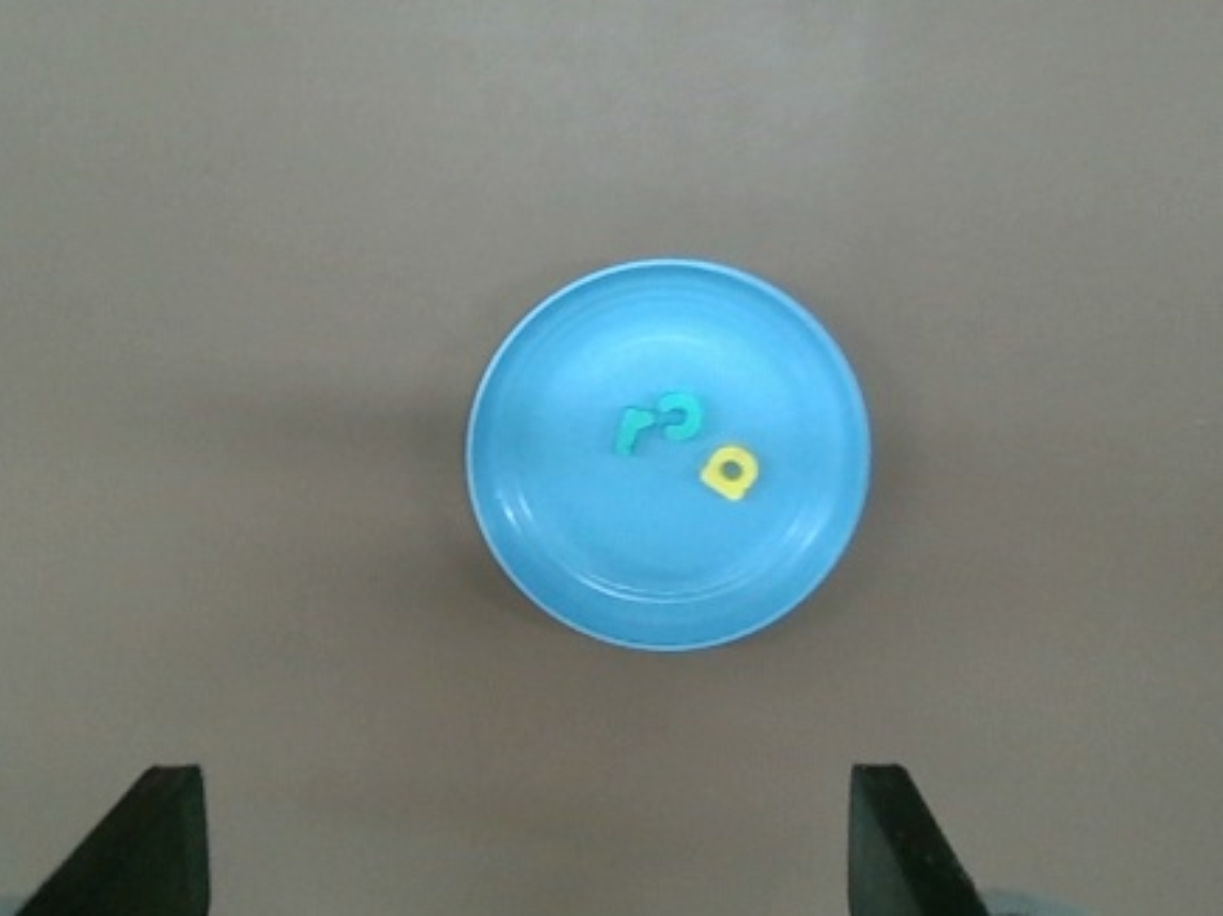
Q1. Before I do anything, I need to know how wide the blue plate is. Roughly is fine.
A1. 8 inches

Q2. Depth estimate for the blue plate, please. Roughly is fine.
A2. 22 inches

